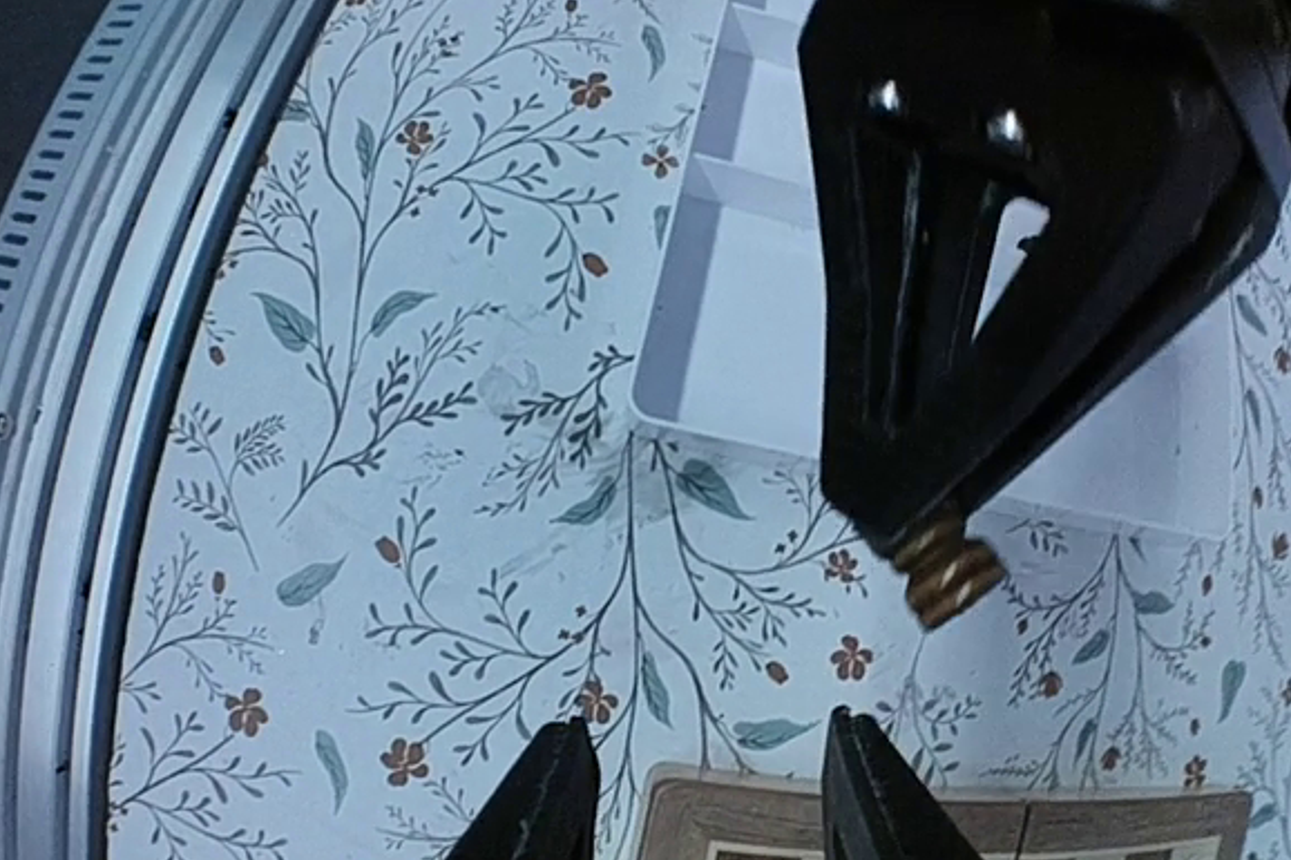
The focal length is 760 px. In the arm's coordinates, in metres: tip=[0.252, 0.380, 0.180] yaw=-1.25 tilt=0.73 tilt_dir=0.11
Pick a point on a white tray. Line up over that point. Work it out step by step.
White tray: at (729, 365)
Spot straight below the gripper: (617, 639)
Error right in the picture ≈ 0.043 m
Error up in the picture ≈ 0.100 m
Picture right, in the arm's axes = (cos(yaw), sin(yaw)) = (cos(-1.25), sin(-1.25)) = (0.315, -0.949)
Picture up, in the arm's axes = (-sin(yaw), cos(yaw)) = (0.949, 0.315)
Move = error right × picture right + error up × picture up = 0.043 × (0.315, -0.949) + 0.100 × (0.949, 0.315) = (0.108, -0.009) m
Goal = tip + move = (0.252, 0.380) + (0.108, -0.009) = (0.360, 0.371) m
Length of the move = √(0.108² + (-0.009)²) = 0.108 m
Lined up before the move (within 0.02 m)? 0.108 ≥ 0.02, so no
